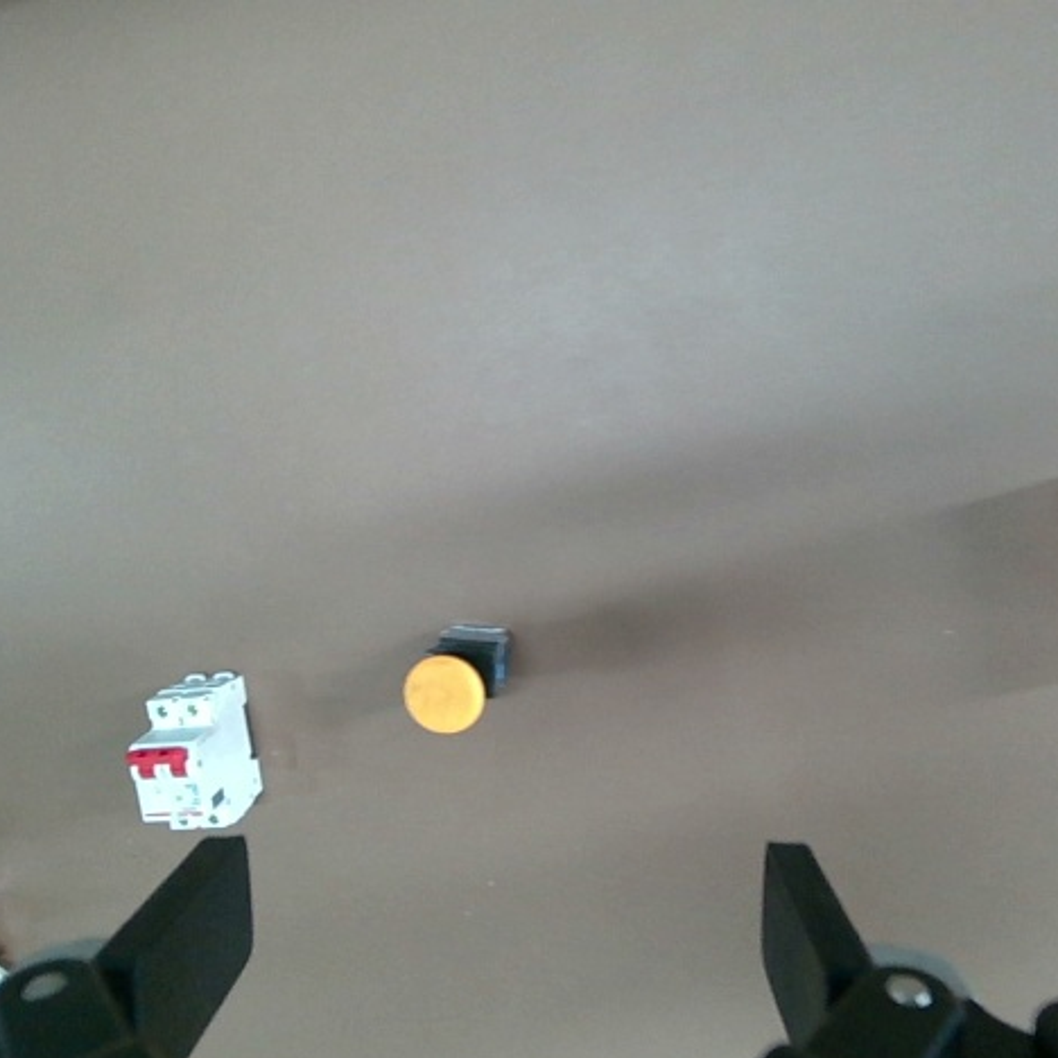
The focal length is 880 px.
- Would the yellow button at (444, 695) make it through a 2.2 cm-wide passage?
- no
